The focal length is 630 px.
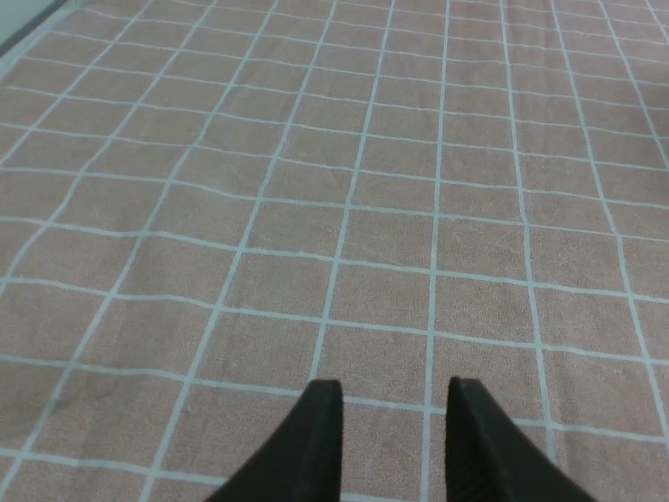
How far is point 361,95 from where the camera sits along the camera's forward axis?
0.43 m

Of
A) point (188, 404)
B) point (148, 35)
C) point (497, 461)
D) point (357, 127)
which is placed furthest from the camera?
point (148, 35)

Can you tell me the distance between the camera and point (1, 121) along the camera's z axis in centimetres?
38.3

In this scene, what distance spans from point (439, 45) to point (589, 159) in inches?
6.54

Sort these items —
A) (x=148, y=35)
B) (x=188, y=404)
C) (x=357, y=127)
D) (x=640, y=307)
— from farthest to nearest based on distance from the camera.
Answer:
1. (x=148, y=35)
2. (x=357, y=127)
3. (x=640, y=307)
4. (x=188, y=404)

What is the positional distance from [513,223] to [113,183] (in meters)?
0.22

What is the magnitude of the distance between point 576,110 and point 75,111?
327 millimetres

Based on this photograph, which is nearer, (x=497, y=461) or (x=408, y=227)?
(x=497, y=461)

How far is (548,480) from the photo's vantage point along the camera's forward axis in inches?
3.16

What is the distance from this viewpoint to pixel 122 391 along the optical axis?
25.1 centimetres

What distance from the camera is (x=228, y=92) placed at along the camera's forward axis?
42.2 cm

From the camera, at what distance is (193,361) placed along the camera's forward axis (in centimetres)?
26.2

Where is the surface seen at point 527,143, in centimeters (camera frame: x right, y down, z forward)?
(12.3, -6.8, 39.5)

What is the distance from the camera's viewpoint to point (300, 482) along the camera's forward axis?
80mm

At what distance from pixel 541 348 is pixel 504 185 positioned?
0.12 metres

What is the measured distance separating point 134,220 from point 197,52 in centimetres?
18.5

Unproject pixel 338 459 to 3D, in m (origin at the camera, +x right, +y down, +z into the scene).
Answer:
(0.001, 0.035, 0.106)

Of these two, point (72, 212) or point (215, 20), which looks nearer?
point (72, 212)

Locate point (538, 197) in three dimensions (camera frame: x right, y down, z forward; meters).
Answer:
(0.117, -0.031, 0.355)

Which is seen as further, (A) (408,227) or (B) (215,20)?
(B) (215,20)

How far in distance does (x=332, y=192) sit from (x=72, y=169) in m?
0.14

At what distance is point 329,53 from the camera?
471 millimetres

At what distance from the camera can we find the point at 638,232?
337 mm
